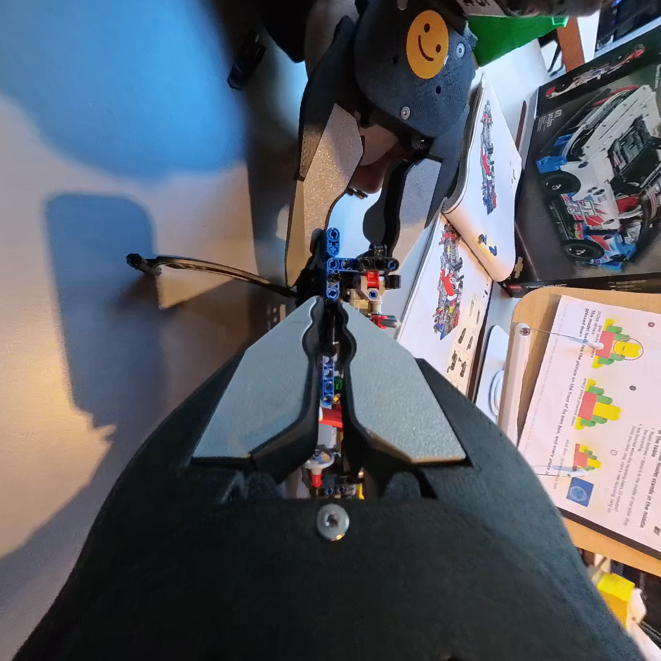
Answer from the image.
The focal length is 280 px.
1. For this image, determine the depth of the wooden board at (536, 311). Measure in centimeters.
Seen from the camera, the wooden board at (536, 311) lies at a depth of 41.1 cm.
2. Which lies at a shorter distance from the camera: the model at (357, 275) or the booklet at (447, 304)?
Measured from the camera, the closer of the model at (357, 275) and the booklet at (447, 304) is the model.
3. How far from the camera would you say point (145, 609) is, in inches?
The distance between the lens and point (145, 609) is 1.6 in.
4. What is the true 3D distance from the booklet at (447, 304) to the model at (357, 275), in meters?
The distance separating the booklet at (447, 304) and the model at (357, 275) is roughly 0.283 m.
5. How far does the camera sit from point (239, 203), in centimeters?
Measured from the camera, point (239, 203) is 21.2 cm away.
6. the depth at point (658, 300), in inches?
Point (658, 300) appears at a camera distance of 14.4 in.
